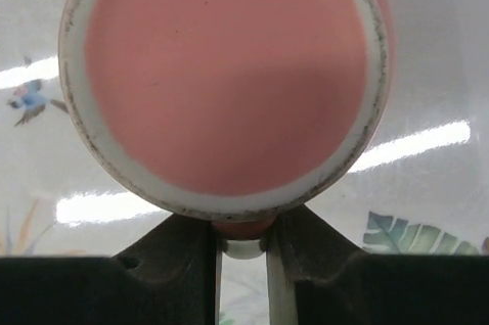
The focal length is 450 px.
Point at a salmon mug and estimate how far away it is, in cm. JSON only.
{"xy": [227, 41], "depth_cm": 8.3}
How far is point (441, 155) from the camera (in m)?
0.193
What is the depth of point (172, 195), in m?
0.089
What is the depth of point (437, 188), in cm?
19.8
